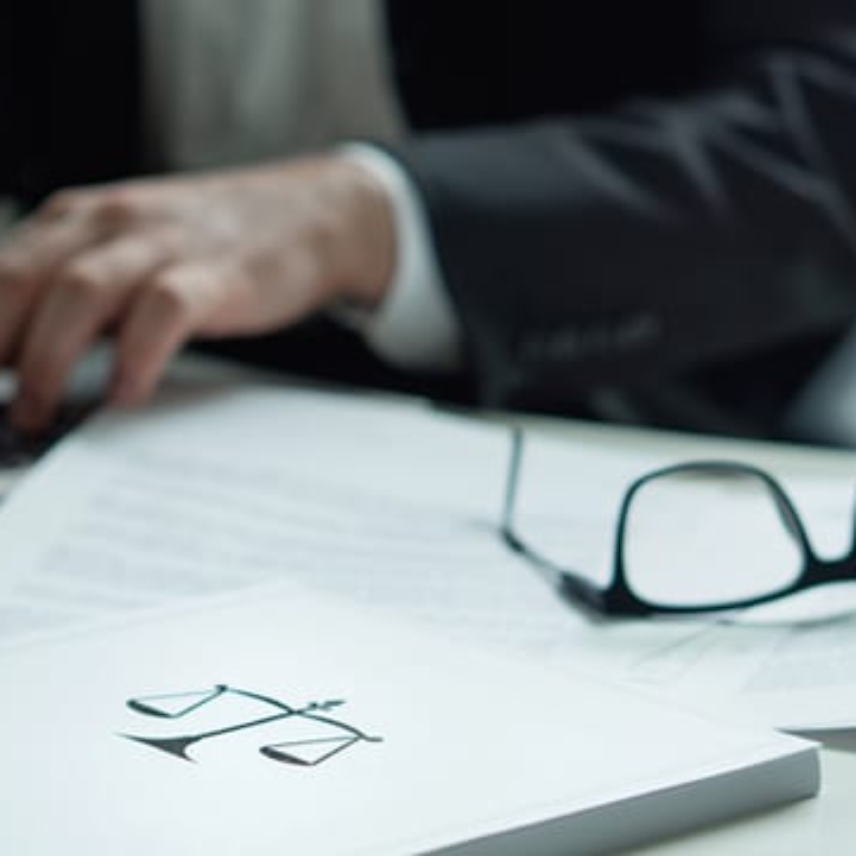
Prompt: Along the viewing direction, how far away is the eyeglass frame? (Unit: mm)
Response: 718 mm

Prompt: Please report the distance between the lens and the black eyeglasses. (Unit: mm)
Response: 762 mm

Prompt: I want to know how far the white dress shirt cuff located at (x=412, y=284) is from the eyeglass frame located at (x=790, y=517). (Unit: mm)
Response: 307 mm

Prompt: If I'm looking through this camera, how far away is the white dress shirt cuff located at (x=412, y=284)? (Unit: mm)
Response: 999 mm

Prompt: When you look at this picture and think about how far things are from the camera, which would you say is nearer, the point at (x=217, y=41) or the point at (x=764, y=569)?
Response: the point at (x=764, y=569)

